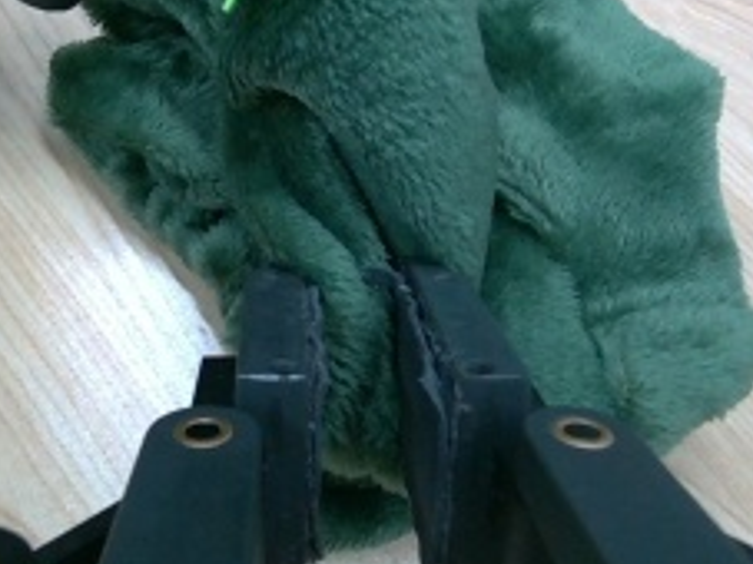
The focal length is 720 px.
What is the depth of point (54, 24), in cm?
22.2
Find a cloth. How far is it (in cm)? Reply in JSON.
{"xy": [426, 107], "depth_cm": 9.8}
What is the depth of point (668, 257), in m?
0.139
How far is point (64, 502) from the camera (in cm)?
14.7
